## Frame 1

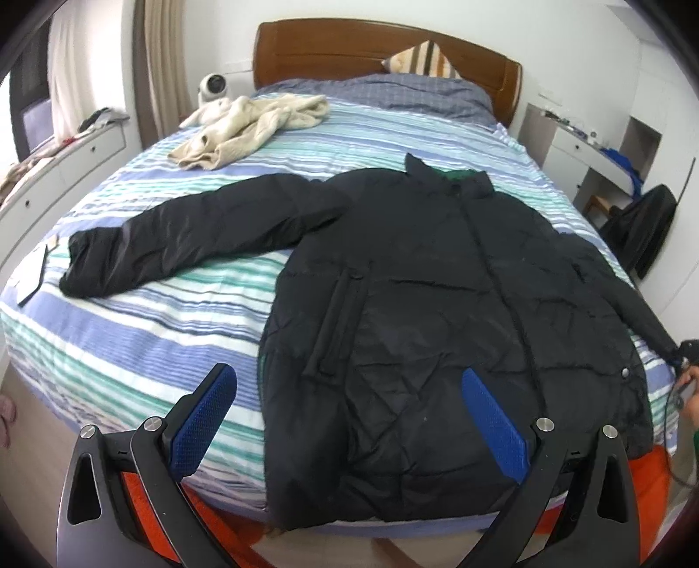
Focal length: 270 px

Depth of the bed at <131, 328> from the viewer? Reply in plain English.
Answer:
The z-distance from the camera to the bed at <131, 328> is 23 cm.
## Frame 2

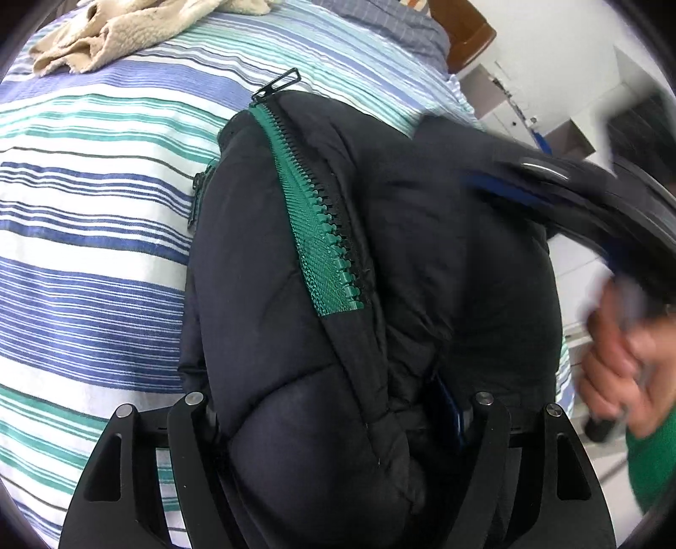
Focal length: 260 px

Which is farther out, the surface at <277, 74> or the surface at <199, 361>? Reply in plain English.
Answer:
When the surface at <277, 74> and the surface at <199, 361> are compared by camera distance, the farther is the surface at <277, 74>.
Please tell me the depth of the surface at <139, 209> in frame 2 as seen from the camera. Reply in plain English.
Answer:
Measured from the camera, the surface at <139, 209> in frame 2 is 13 cm away.
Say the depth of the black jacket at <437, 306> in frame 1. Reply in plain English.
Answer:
Judging by eye, the black jacket at <437, 306> in frame 1 is 26 cm from the camera.
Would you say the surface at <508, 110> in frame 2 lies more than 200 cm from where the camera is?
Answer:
No.
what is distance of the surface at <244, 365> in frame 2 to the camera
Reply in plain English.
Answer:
From where the picture was taken, the surface at <244, 365> in frame 2 is about 7 cm away.
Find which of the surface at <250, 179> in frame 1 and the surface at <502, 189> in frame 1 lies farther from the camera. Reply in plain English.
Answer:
Of the surface at <250, 179> in frame 1 and the surface at <502, 189> in frame 1, the one farther from the camera is the surface at <502, 189> in frame 1.
